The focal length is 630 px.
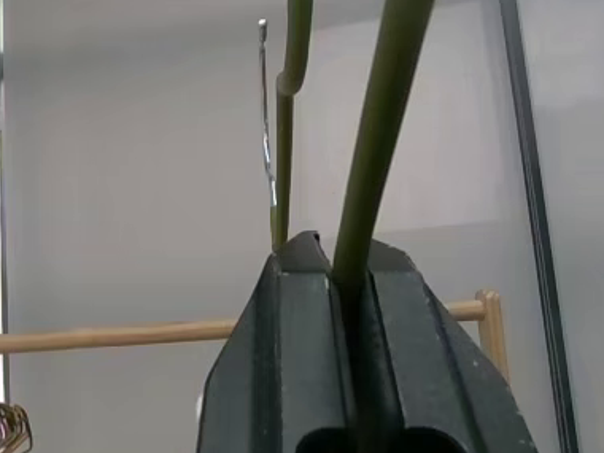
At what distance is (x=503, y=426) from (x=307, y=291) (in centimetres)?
2.5

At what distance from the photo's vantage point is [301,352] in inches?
2.64

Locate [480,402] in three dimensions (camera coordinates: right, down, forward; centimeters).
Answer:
(1.9, 1.9, 6.7)

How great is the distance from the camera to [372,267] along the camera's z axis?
0.261ft

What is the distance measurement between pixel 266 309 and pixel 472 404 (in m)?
0.025

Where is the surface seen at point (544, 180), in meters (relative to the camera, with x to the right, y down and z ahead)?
(0.461, -0.089, 1.220)

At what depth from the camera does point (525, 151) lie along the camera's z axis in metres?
1.220

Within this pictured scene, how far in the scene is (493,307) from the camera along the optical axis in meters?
0.736

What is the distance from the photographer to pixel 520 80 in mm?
1227

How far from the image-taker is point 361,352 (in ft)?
0.240

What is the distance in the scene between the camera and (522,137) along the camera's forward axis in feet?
4.016

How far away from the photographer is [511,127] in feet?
4.056

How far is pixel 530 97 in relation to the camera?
1.228m

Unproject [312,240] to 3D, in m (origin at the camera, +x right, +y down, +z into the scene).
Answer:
(0.001, 0.002, 0.088)
